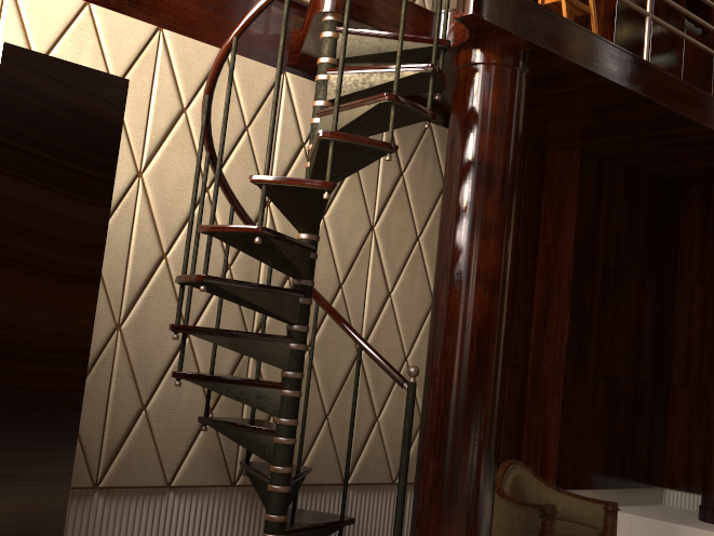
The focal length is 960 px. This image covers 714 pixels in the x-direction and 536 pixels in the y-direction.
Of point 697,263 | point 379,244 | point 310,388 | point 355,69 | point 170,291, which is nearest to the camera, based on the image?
point 355,69

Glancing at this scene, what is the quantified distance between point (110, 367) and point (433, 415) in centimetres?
122

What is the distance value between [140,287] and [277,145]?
0.88 meters

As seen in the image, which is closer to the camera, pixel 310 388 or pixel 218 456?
pixel 218 456

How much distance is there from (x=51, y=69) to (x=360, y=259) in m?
2.38

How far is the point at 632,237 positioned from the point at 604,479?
1373 millimetres

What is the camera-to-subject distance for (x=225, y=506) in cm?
398

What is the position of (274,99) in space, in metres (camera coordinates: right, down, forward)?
(-0.27, -0.56, 3.17)

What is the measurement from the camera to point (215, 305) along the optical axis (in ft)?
12.9

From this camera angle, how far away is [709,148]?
4870mm

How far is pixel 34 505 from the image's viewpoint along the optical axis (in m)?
2.19

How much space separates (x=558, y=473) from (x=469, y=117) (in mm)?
2198

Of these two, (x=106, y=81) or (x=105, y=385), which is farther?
(x=105, y=385)

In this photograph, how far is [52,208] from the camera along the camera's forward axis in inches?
86.9

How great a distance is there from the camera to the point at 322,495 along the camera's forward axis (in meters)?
4.31

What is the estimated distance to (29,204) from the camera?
7.14 ft

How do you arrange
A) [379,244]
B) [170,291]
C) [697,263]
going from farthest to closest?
[697,263] → [379,244] → [170,291]

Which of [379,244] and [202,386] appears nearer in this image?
[202,386]

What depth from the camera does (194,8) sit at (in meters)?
3.97

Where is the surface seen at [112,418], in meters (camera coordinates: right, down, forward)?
(-0.90, 0.56, 3.63)

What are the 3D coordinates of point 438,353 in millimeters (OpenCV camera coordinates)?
(309, 326, 3642)

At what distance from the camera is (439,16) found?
135 inches

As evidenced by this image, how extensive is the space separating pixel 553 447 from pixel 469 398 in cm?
164
